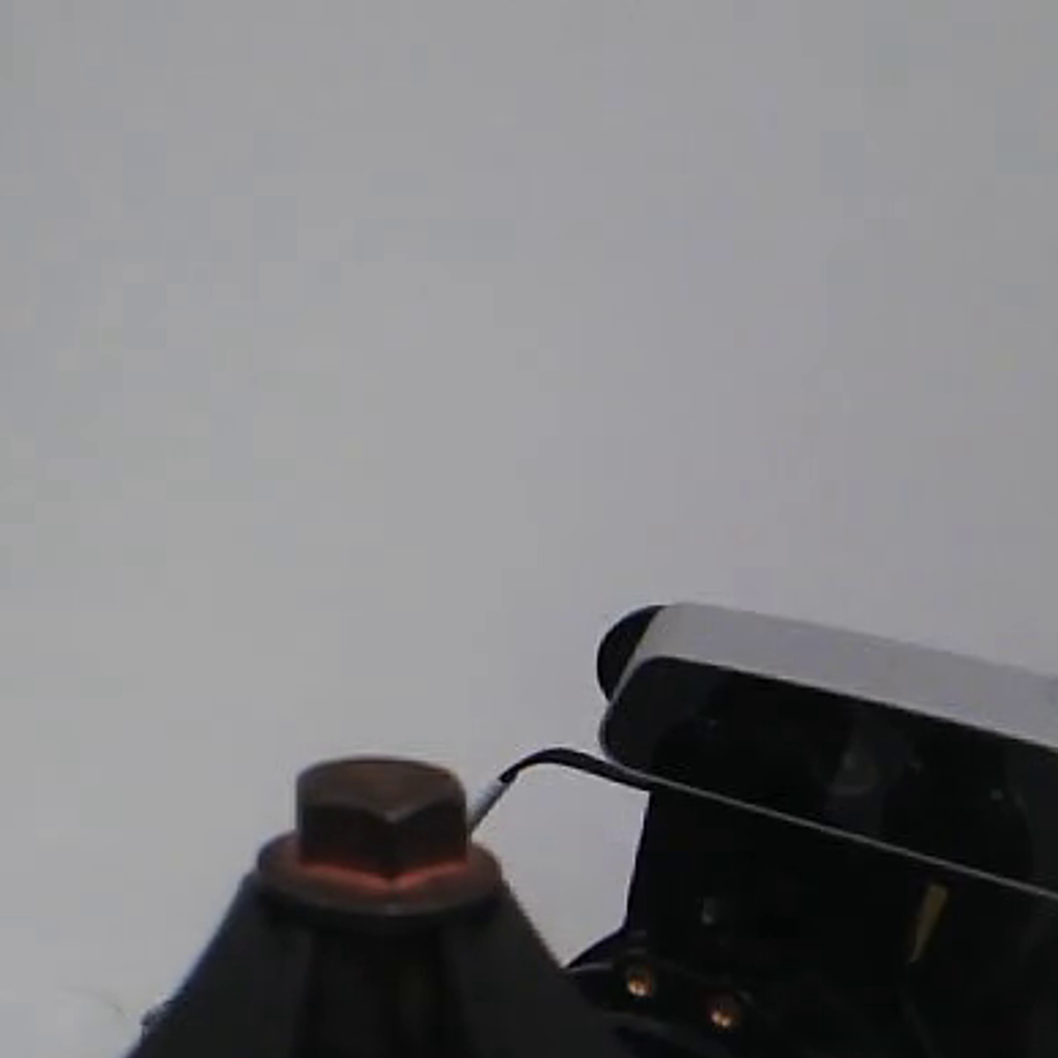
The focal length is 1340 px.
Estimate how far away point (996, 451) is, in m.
0.490
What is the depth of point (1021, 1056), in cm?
26.9
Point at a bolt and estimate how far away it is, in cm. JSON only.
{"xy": [385, 819], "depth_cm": 10.1}
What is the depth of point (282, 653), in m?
0.595
